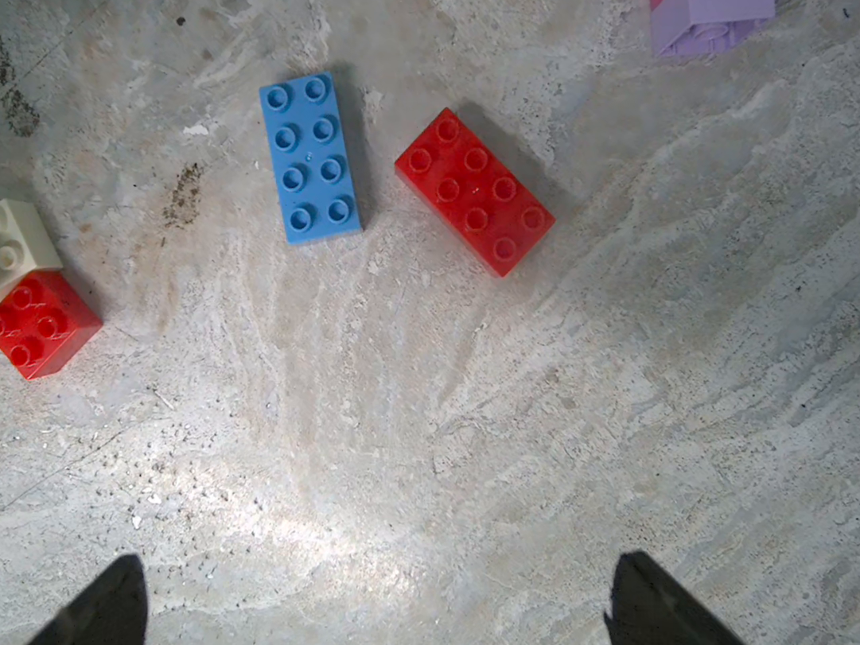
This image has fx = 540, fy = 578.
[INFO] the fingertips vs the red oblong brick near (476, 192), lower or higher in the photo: lower
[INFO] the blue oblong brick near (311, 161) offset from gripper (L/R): left: 2.6 centimeters
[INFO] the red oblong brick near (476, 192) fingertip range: 15.4 centimeters
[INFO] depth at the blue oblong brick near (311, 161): 22.3 centimeters
